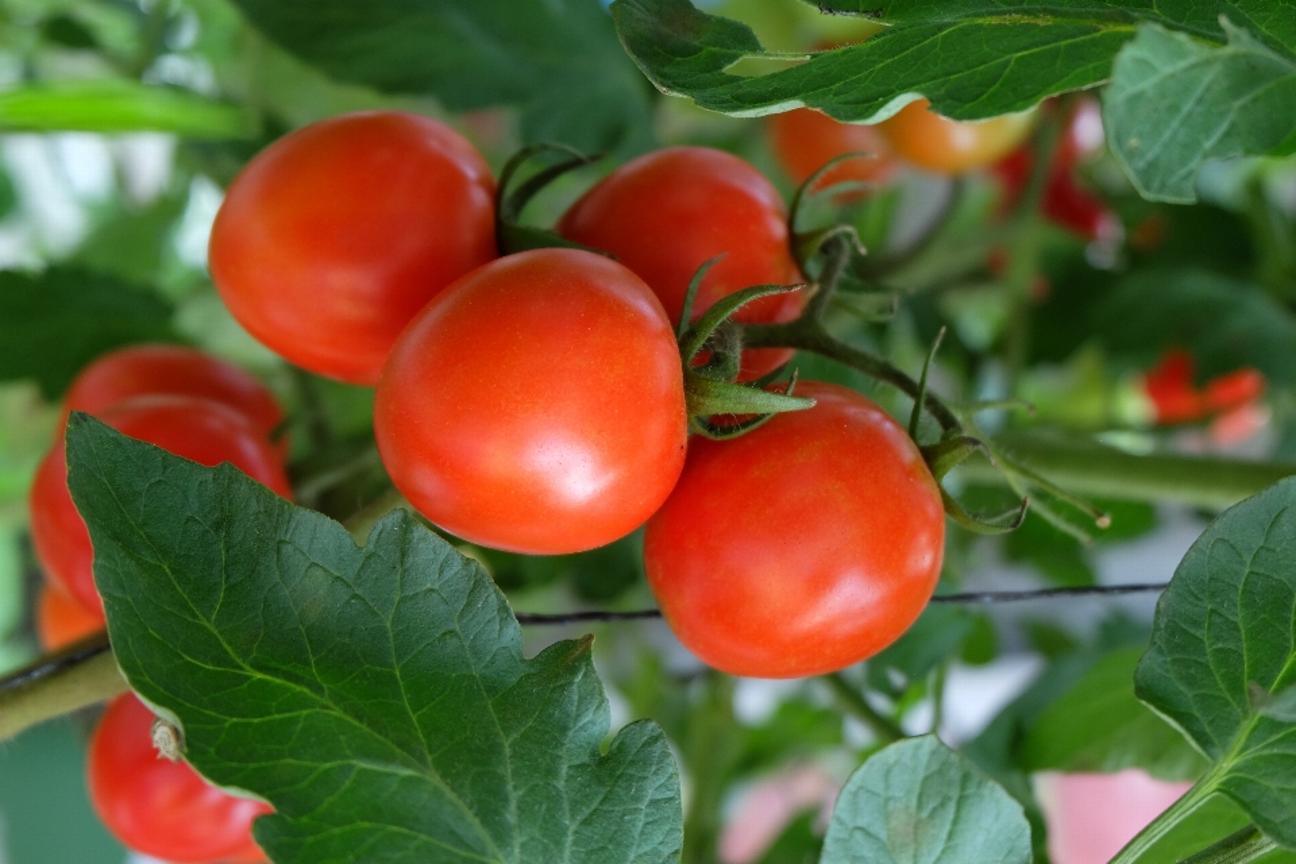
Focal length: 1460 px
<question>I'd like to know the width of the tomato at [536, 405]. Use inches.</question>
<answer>1.5</answer>
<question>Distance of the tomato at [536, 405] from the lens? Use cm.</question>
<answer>17.3</answer>
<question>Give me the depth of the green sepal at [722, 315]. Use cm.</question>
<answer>17.8</answer>
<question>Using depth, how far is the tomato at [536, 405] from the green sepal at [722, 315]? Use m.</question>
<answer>0.025</answer>
